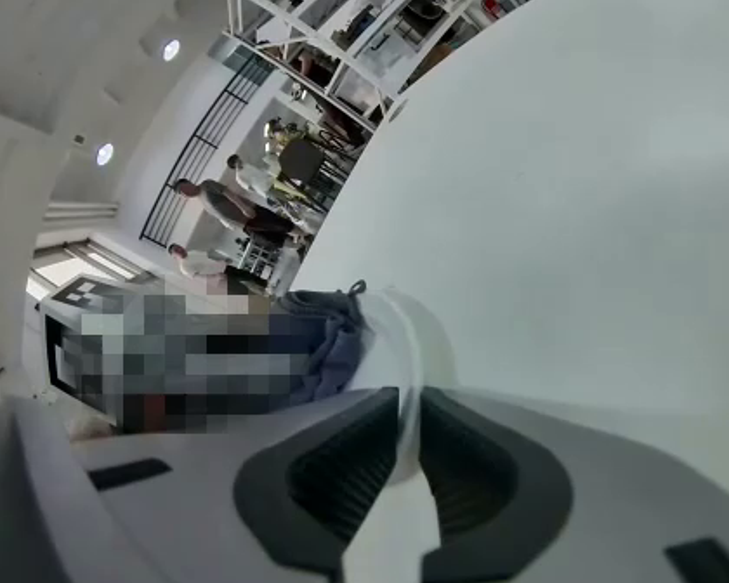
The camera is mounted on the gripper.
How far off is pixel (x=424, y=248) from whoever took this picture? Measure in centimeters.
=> 19.1
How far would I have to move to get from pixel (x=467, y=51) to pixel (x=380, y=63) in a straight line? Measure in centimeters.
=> 162.7
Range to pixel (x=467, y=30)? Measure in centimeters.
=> 204.5
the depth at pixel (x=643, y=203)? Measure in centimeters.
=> 6.5
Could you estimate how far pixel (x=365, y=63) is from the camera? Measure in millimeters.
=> 1350
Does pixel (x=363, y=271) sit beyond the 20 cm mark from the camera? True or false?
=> True
